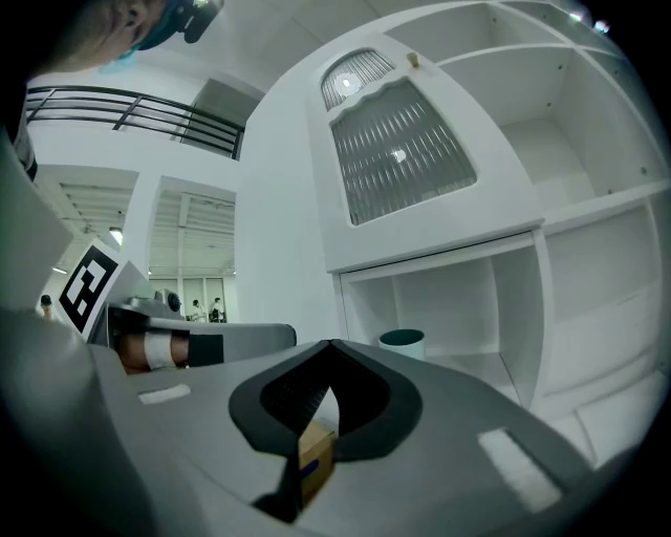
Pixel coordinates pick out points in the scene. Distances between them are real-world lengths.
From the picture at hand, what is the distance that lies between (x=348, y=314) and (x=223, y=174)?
1.937 metres

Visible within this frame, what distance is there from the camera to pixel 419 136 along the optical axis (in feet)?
0.545

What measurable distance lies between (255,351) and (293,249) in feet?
2.192

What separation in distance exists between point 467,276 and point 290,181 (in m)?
0.866

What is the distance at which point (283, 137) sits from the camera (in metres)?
0.888

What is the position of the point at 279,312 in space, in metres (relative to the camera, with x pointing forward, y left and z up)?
(0.811, 0.306, -0.242)

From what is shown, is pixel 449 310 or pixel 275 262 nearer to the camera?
pixel 449 310

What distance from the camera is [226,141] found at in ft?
5.023

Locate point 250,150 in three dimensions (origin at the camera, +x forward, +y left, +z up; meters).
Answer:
(1.330, 0.910, 1.236)

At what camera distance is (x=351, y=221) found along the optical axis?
0.771 ft

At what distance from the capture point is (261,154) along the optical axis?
3.623 feet

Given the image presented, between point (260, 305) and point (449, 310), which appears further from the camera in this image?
point (260, 305)

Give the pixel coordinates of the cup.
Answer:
[403,342]

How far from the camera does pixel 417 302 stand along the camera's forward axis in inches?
15.55

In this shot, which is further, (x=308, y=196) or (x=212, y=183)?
(x=212, y=183)

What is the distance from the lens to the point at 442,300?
0.352 metres

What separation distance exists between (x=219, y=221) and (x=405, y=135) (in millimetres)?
2731

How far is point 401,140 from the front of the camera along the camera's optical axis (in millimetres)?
183
